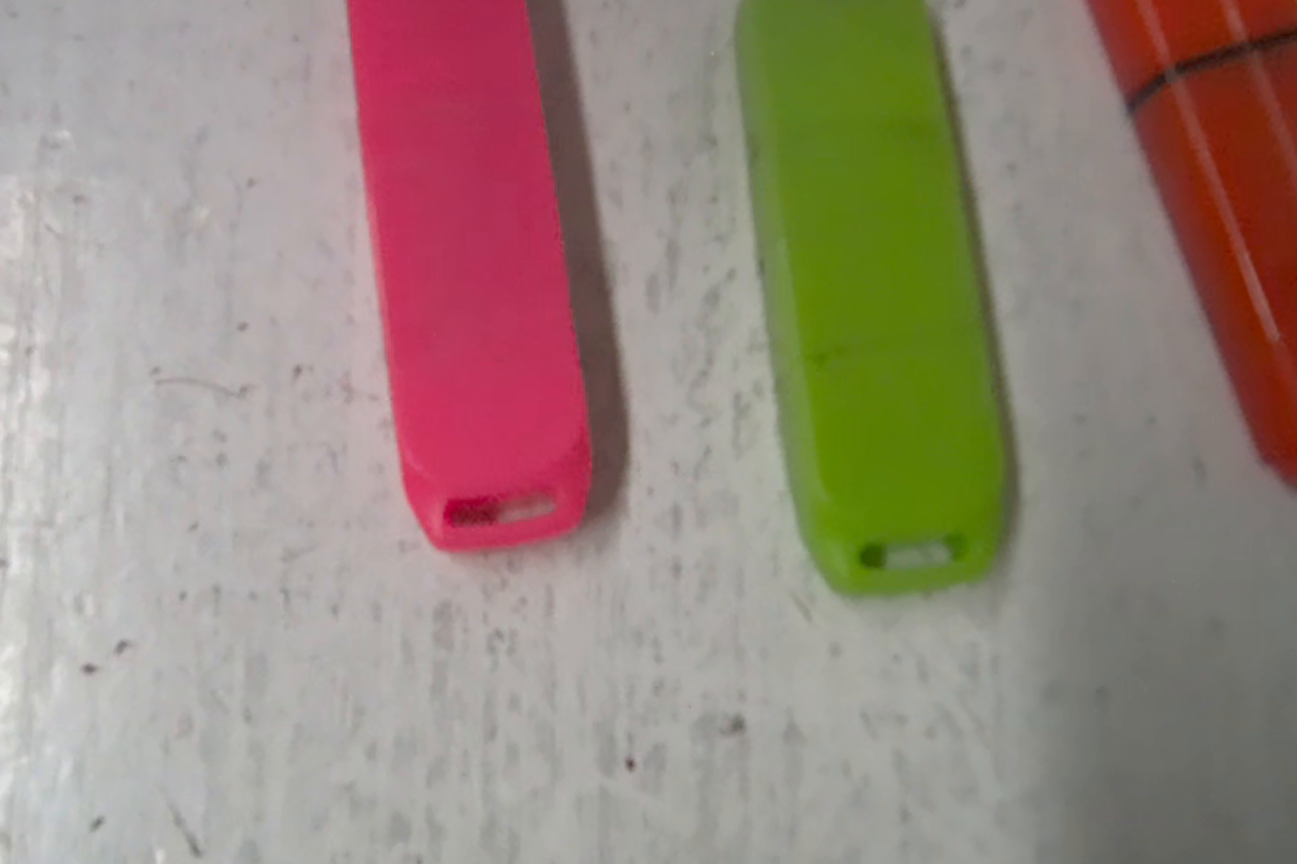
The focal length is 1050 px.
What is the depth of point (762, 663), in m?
0.10
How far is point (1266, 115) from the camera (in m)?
0.10
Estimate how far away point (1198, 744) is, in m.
0.10
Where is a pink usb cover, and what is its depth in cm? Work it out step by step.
Position in the image: (470, 262)
Opposite edges: (375, 254), (560, 227)
Size in the image = sqrt((560 - 375)^2 + (254 - 227)^2) = 187 px
Real size ≈ 1.8 cm
Distance = focal length * real size / size in the image = 1050 * 1.8 / 187 = 10.1 cm
